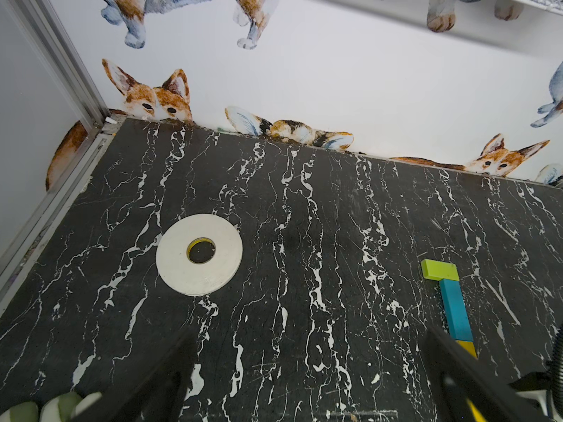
Measure the gap from the fingertips to the teal block at x=450, y=287.

393 millimetres

If you want to line up with the lime green block at x=438, y=270, is it a left or a right move?

right

Along the tool's pointing axis, how far past the tip is the lime green block at x=438, y=270?

259 millimetres

